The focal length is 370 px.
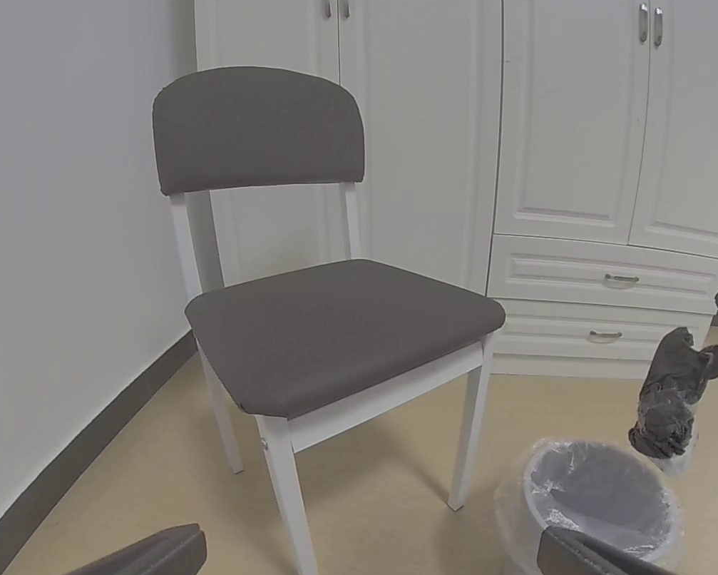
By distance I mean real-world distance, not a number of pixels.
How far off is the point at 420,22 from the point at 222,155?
62.4 centimetres

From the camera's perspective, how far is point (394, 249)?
1027mm

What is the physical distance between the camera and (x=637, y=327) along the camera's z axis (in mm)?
967

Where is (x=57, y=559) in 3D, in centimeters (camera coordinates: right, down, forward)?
(-62.2, 51.5, 48.4)

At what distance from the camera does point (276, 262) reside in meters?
1.08

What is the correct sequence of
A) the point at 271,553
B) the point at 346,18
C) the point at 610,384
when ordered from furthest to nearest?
the point at 610,384
the point at 346,18
the point at 271,553

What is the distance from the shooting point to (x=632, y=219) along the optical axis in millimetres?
884

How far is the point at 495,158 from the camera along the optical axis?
905 mm

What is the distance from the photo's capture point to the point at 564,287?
3.197 feet

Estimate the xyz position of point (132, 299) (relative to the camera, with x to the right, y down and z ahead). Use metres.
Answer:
(-0.661, 0.018, 0.988)

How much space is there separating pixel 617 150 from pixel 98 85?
1362mm

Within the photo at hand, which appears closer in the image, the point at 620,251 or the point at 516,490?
the point at 516,490

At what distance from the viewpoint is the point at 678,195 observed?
83.4cm

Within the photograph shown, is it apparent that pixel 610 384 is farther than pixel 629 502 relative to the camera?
Yes

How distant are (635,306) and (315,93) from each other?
102.9 centimetres

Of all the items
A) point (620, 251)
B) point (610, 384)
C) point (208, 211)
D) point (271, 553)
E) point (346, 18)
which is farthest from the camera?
point (208, 211)

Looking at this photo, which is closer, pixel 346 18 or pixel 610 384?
pixel 346 18

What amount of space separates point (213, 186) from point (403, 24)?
0.64m

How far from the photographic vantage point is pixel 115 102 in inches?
34.79

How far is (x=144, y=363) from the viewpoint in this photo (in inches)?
40.23

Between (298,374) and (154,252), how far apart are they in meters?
0.96

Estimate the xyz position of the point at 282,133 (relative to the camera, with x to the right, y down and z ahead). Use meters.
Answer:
(-0.132, -0.271, 0.628)
